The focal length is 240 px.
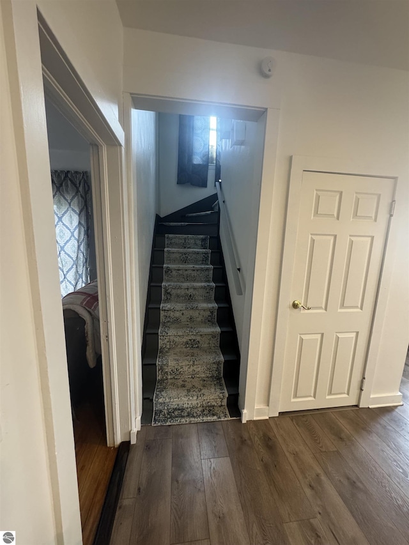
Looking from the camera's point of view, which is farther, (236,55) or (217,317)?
(217,317)

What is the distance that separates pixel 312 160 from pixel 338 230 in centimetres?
55

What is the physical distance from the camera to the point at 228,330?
96.6 inches

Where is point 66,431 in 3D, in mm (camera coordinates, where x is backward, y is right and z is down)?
(-631, -362, 417)

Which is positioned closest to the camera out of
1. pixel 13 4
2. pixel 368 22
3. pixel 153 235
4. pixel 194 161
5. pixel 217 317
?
pixel 13 4

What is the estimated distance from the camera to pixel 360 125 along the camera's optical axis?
1.68 meters

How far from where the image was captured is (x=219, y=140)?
4082 mm

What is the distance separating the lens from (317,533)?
125 centimetres

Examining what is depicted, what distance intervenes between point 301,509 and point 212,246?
2.73 meters

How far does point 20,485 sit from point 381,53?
2.53 meters

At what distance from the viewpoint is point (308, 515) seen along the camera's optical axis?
1323 mm

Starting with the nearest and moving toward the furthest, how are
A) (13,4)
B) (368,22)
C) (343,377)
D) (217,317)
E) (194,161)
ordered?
1. (13,4)
2. (368,22)
3. (343,377)
4. (217,317)
5. (194,161)

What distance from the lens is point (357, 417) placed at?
2.03 m

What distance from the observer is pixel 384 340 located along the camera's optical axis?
6.75ft

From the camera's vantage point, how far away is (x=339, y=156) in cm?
169

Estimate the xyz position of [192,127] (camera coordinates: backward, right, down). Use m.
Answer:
(-4.11, -0.21, -2.48)

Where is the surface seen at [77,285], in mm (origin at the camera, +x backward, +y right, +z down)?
(-3184, -1684, 177)

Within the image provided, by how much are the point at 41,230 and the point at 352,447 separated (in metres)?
2.31

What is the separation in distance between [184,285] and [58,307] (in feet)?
6.98

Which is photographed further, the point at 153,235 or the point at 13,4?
the point at 153,235

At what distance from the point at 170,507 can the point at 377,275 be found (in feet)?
6.93

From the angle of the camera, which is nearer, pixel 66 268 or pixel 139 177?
pixel 139 177

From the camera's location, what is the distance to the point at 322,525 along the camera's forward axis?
4.20 feet
